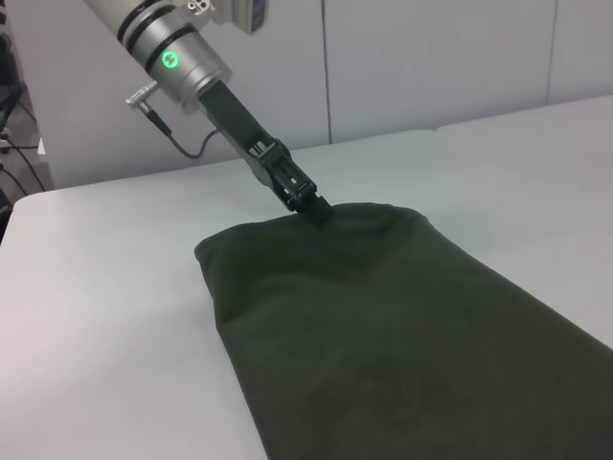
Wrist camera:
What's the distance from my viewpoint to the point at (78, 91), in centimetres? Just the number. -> 75.3
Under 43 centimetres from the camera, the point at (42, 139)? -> Nope
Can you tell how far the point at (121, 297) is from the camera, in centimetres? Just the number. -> 49.4
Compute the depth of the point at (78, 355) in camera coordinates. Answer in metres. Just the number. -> 0.423
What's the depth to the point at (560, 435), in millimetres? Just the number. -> 309
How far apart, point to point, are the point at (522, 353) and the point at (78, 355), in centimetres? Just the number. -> 30.8
